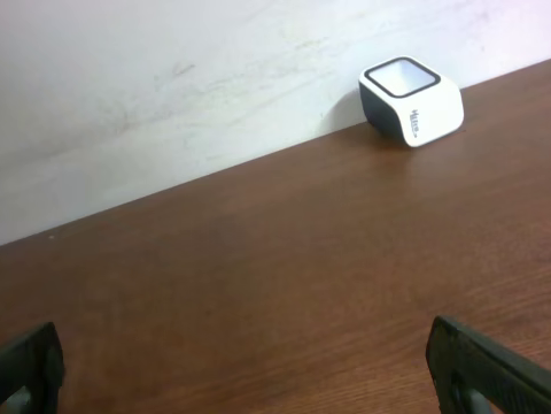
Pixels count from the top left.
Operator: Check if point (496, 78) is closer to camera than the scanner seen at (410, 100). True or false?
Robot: false
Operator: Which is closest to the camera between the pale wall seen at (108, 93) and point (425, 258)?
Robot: point (425, 258)
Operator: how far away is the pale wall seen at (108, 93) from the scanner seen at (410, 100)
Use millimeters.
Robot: 429 millimeters
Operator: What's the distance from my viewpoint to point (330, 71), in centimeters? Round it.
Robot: 58 centimeters
